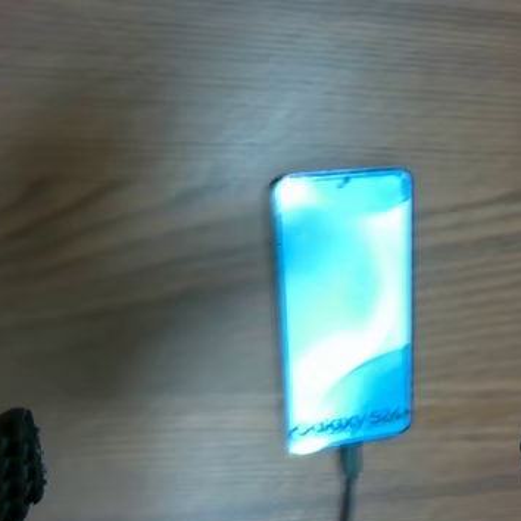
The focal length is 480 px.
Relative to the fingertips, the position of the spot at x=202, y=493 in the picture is lower.
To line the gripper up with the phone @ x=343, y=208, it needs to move 0.039 meters to the right.
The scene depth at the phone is 0.251 meters.
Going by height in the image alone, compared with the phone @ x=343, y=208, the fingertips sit lower.
